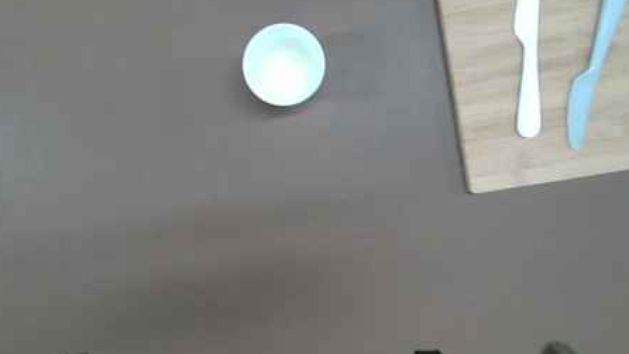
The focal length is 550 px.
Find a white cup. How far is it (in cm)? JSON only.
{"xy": [282, 64], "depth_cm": 56.8}
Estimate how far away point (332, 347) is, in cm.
60.3
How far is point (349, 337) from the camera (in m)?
0.600
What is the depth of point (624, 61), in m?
0.547
